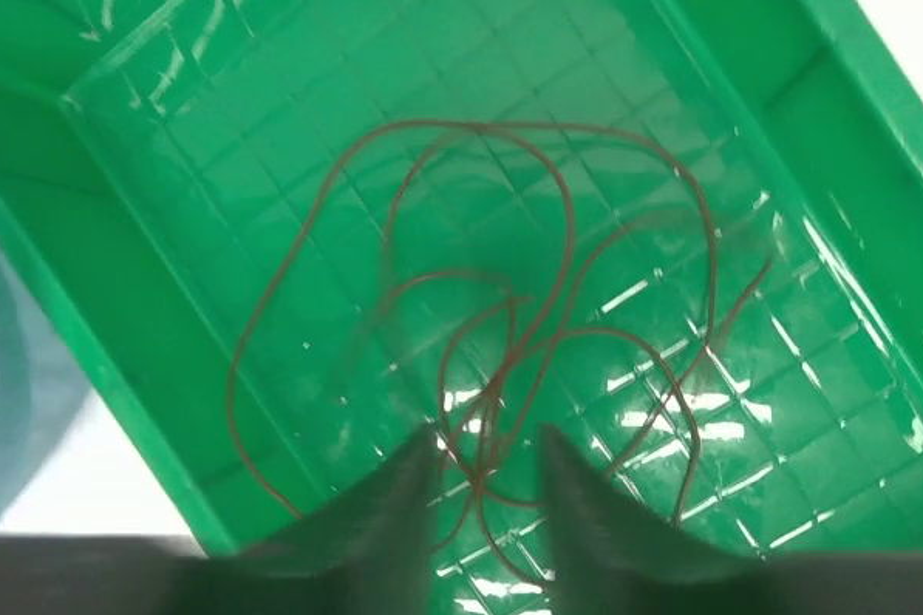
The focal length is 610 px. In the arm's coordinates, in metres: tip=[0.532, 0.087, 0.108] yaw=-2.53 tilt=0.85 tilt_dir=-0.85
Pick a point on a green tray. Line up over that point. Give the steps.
Green tray: pixel (169, 135)
Going straight down, the gripper lands at: (516, 414)
Gap right in the picture ~ -0.142 m
Gap up in the picture ~ 0.116 m
Picture right, in the arm's axes = (cos(yaw), sin(yaw)) = (cos(-2.53), sin(-2.53)) = (-0.819, -0.574)
Picture up, in the arm's axes = (-sin(yaw), cos(yaw)) = (0.574, -0.819)
Move = gap right * picture right + gap up * picture up = -0.142 * (-0.819, -0.574) + 0.116 * (0.574, -0.819) = (0.183, -0.013) m
Target = tip + move = (0.532, 0.087) + (0.183, -0.013) = (0.715, 0.074) m
Distance to move = sqrt(0.183**2 + (-0.013)**2) = 0.183 m
Lined up already (within 0.02 m)? 0.183 >= 0.02, so no
